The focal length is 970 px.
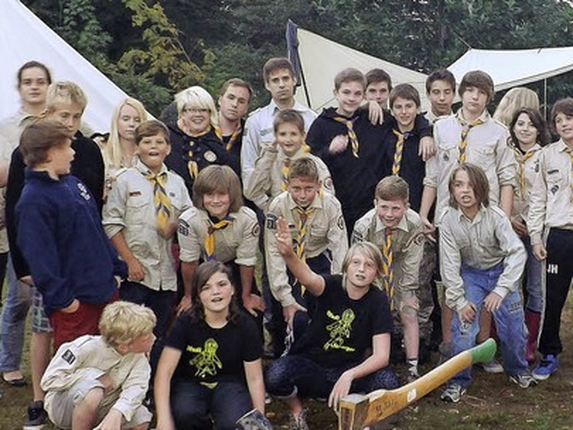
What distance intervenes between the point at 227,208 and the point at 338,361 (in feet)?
2.74

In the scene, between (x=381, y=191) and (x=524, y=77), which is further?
(x=524, y=77)

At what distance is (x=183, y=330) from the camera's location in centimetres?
395

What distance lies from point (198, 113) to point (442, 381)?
68.3 inches

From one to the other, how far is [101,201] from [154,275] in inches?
16.0

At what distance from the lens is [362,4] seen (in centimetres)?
1288

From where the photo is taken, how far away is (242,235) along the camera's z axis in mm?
4389

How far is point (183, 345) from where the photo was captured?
13.0ft

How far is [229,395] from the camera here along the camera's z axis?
3.93m

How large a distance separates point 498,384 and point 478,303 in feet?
1.58

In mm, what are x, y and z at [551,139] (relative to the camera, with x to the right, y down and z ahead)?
(1460, -418, 5324)

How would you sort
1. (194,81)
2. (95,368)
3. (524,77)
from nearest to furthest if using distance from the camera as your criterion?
(95,368)
(524,77)
(194,81)

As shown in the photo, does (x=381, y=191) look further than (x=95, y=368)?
Yes

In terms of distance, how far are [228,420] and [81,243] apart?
0.90 metres

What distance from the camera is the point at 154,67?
40.3 ft

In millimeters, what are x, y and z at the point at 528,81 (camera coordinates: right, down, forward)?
(2459, -1359, 9815)

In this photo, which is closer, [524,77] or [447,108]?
[447,108]

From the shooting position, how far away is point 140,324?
364 centimetres

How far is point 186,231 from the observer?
14.2 feet

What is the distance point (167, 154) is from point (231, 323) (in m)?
0.99

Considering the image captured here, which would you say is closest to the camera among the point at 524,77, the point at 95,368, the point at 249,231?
the point at 95,368

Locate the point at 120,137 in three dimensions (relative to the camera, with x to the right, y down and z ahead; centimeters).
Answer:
(-78, -36, 460)

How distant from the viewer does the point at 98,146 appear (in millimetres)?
4320
